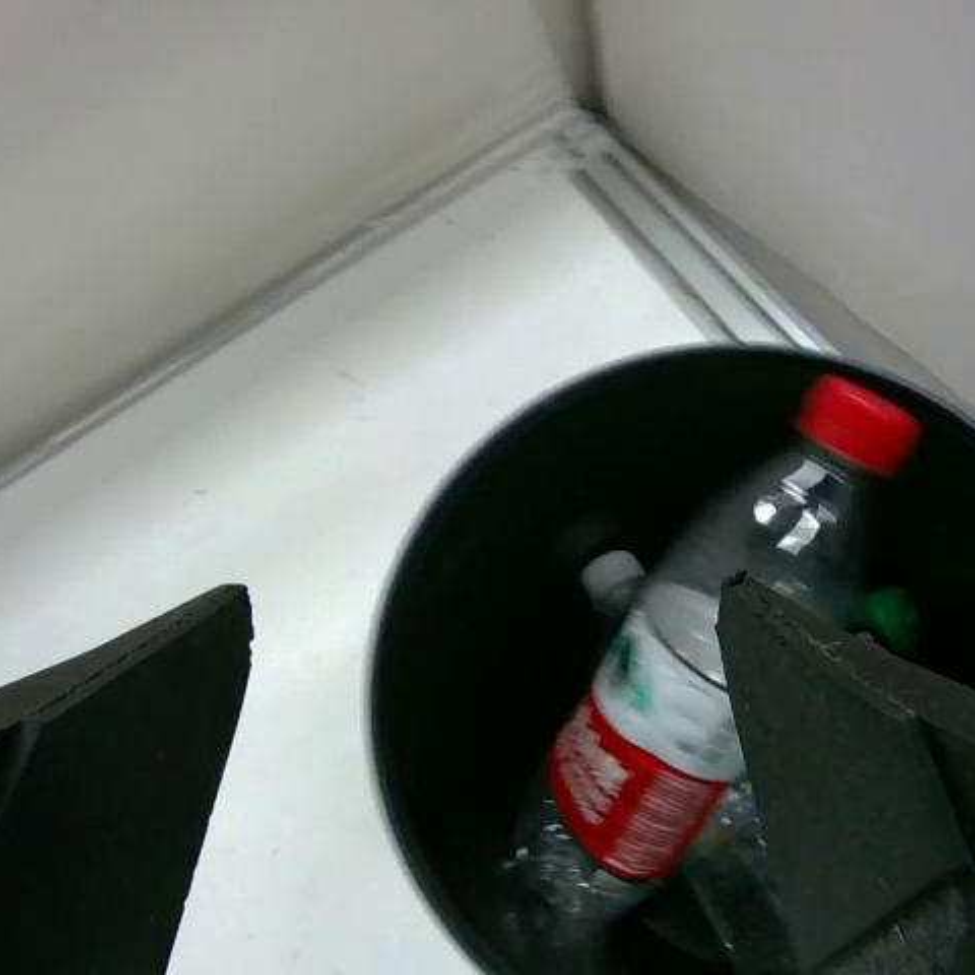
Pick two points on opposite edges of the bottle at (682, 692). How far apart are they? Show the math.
Physical span ≈ 22.6 cm
Endpoints: (544, 899), (881, 398)
Span in the image = sqrt((881 - 544)^2 + (899 - 398)^2) = 604 px
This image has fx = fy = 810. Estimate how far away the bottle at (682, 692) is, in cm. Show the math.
Depth = focal length * physical span / span in the image = 810 * 22.6 / 604 = 30.3 cm
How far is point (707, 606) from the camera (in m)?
0.272
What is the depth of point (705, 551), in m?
0.283
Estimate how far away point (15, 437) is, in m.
0.809
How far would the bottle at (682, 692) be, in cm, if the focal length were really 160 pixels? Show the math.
Depth = focal length * physical span / span in the image = 160 * 22.6 / 604 = 6.0 cm
